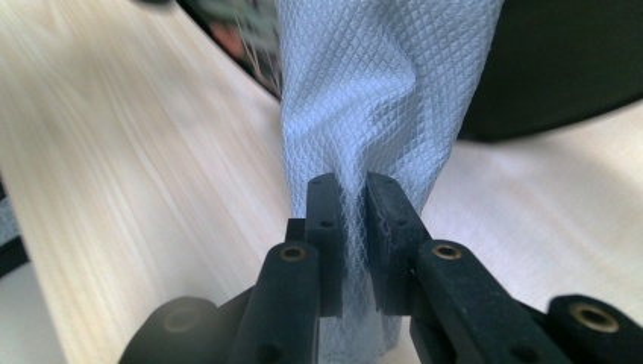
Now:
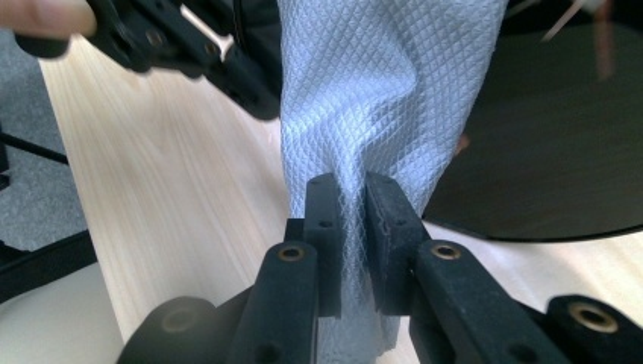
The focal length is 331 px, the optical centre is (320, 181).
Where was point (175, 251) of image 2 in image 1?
[105, 208]
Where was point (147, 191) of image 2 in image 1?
[71, 145]
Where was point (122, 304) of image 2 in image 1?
[48, 277]
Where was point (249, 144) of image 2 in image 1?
[184, 73]
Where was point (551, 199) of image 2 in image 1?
[569, 83]
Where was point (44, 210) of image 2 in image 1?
hidden
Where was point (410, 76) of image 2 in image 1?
moved
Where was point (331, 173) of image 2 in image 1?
moved
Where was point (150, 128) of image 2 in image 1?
[71, 72]
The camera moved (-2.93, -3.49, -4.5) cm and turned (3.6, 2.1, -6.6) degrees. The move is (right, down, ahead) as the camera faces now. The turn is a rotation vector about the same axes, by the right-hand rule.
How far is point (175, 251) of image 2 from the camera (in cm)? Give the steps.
In image 1: (105, 208)
Lens distortion: small
With the camera's turn undone = (105, 208) rotated by (-3.6, -2.1, 6.6) degrees = (83, 204)
Disparity in x = 83 − 175 = -92 px
Pixels from centre = 83 − 320 = -237 px
Depth = (focal length × move right − pixels from centre × move ahead) ÷ disparity = (331 × (-2.93) − (-237) × (-4.5)) ÷ (-92) = (-969.83 − 1066.5) ÷ (-92) = -2036.33 ÷ (-92) = 22.1 cm
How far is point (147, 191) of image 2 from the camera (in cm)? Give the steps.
In image 1: (71, 145)
Lens distortion: small
With the camera's turn undone = (71, 145) rotated by (-3.6, -2.1, 6.6) degrees = (58, 136)
Disparity in x = 58 − 147 = -89 px
Pixels from centre = 58 − 320 = -262 px
Depth = (focal length × move right − pixels from centre × move ahead) ÷ disparity = (331 × (-2.93) − (-262) × (-4.5)) ÷ (-89) = (-969.83 − 1179) ÷ (-89) = -2148.83 ÷ (-89) = 24.1 cm
